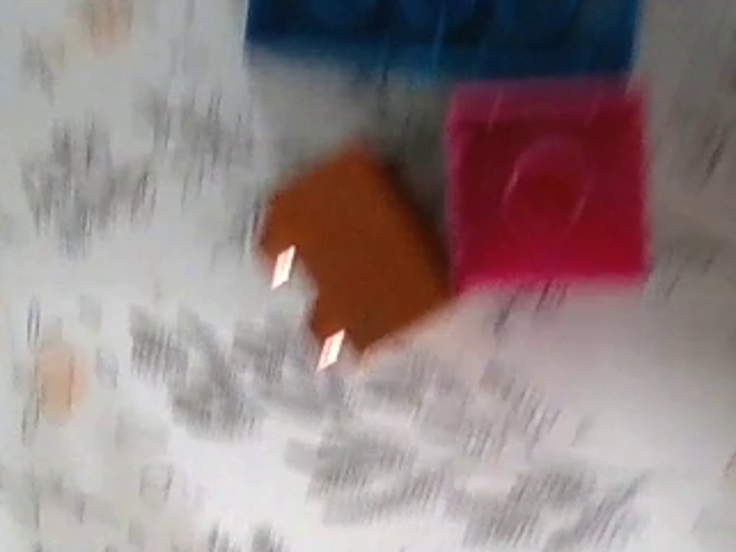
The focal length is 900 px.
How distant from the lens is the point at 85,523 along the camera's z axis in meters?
0.188

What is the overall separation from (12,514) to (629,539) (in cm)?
12.9

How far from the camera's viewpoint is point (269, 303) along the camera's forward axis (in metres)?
0.178

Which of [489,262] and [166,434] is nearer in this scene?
[489,262]

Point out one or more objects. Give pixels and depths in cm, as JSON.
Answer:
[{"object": "brown brick", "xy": [354, 243], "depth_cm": 14.2}]

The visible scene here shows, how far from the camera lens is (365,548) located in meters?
0.176

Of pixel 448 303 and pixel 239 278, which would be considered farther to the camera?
pixel 239 278

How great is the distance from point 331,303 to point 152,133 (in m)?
0.062

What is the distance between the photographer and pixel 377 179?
0.141 m

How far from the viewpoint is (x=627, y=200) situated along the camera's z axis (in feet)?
0.464

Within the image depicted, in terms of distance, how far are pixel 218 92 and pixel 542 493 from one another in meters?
0.100

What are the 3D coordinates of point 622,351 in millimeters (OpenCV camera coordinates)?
(47, 14, 165)

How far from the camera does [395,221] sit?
14.1 cm

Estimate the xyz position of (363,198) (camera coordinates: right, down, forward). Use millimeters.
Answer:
(-1, -12, 142)

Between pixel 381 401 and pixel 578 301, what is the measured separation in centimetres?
4.2

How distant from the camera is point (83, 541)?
18.9 centimetres

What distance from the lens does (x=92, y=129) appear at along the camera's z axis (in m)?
0.184
